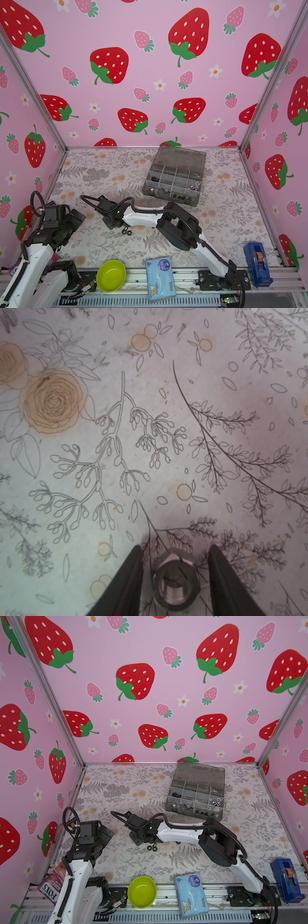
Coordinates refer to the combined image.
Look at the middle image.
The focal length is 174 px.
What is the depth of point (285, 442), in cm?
10.8
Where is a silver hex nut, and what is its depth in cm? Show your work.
Position in the image: (174, 580)
Endpoints: (152, 585), (196, 574)
Size in the image = sqrt((196 - 152)^2 + (585 - 574)^2) = 45 px
Physical size ≈ 2.4 cm
Depth = focal length * physical size / size in the image = 174 * 2.4 / 45 = 9.3 cm
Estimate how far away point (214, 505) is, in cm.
10.3
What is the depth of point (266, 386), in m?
0.112
